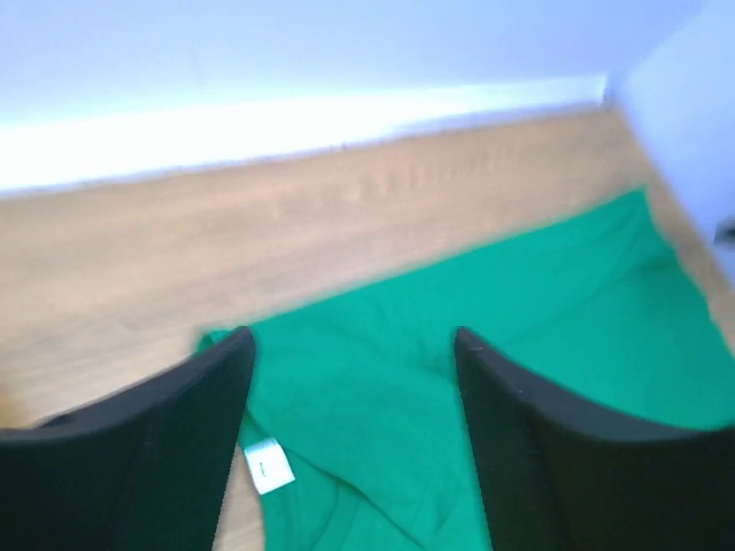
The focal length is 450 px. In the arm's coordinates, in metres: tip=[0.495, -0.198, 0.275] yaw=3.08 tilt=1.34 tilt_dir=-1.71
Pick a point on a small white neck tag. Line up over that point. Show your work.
Small white neck tag: pixel (271, 473)
Where the gripper would land: (265, 425)
Error right in the picture ≈ 0.007 m
Error up in the picture ≈ -0.037 m
Picture right, in the arm's axes = (cos(yaw), sin(yaw)) = (cos(3.08), sin(3.08)) = (-0.998, 0.062)
Picture up, in the arm's axes = (-sin(yaw), cos(yaw)) = (-0.062, -0.998)
Move = error right × picture right + error up × picture up = 0.007 × (-0.998, 0.062) + (-0.037) × (-0.062, -0.998) = (-0.005, 0.037) m
Goal = tip + move = (0.495, -0.198) + (-0.005, 0.037) = (0.490, -0.161) m
Length of the move = √((-0.005)² + 0.037²) = 0.037 m
Lined up to begin with (within 0.02 m)? 0.037 ≥ 0.02, so no
